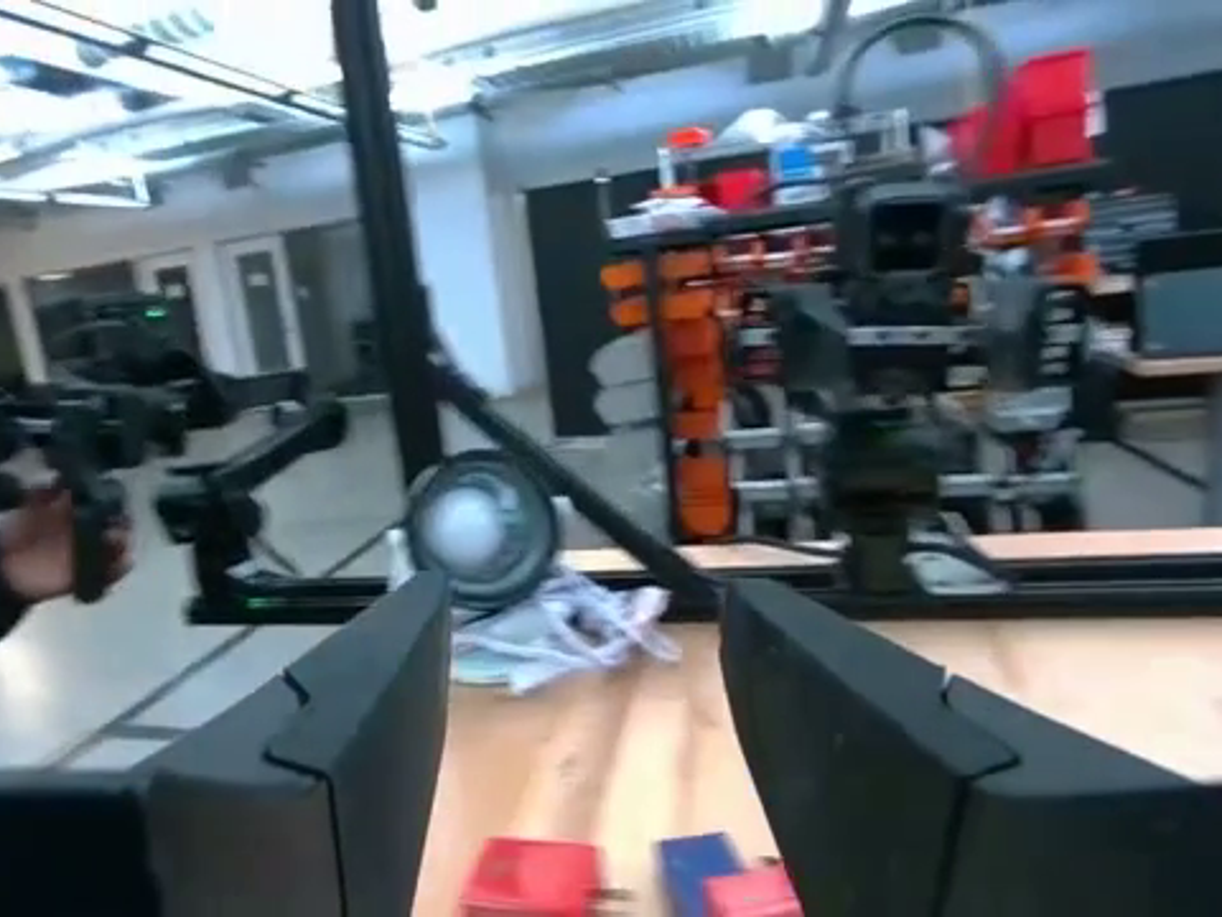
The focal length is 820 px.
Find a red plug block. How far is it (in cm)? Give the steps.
Location: (535, 877)
Endpoints: (469, 877), (599, 877)
Size in pixels = 599 - 469 = 130 px
Real size ≈ 6.0 cm
Depth = focal length · real size / size in pixels = 820 · 6.0 / 130 = 37.8 cm
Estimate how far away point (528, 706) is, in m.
0.578
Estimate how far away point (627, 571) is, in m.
0.717
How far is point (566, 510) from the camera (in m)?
0.640
